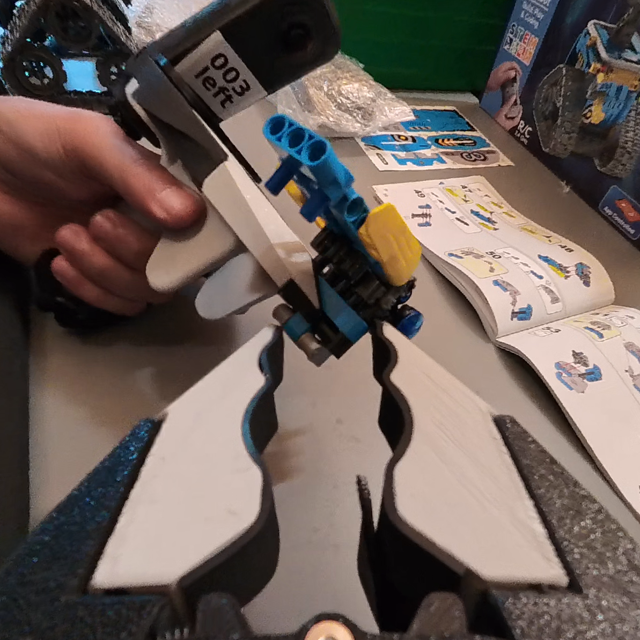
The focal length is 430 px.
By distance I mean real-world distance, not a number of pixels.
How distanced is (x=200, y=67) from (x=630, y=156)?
38.2cm

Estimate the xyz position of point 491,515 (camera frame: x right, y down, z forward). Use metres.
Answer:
(0.029, 0.033, 0.067)

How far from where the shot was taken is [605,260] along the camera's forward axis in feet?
1.276

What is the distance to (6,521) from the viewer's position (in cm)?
16.4

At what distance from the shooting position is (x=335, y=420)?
232 mm

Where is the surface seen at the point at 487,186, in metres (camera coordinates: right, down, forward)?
(0.165, -0.125, 0.435)

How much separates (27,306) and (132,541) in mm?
233

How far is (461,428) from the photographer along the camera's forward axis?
8.7 centimetres

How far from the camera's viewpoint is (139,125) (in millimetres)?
248

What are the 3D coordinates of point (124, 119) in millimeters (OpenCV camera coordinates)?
(-102, -102, 248)

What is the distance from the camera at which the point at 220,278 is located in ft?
0.695

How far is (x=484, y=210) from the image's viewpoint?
1.318 ft

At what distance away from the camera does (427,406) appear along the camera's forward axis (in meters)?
0.094

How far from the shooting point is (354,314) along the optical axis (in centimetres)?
14.8

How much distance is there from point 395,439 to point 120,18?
20.48 inches

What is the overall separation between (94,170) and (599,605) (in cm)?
21.8
